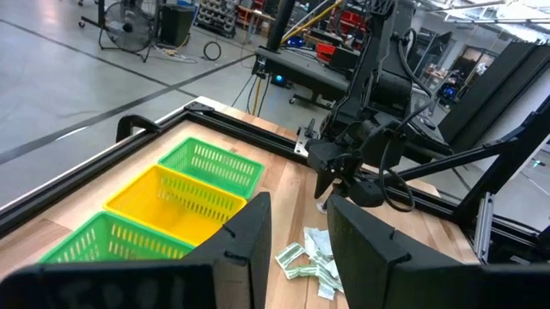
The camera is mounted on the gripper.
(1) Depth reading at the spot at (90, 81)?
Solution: around 2.53 metres
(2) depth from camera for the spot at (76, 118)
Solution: around 2.00 metres
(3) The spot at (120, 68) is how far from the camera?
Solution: around 2.98 metres
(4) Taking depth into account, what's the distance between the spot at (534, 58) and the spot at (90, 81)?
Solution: around 4.66 metres
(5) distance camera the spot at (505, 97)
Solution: around 3.31 metres
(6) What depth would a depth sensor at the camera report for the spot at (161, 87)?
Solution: around 2.88 metres
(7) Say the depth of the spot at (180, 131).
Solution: around 0.63 metres
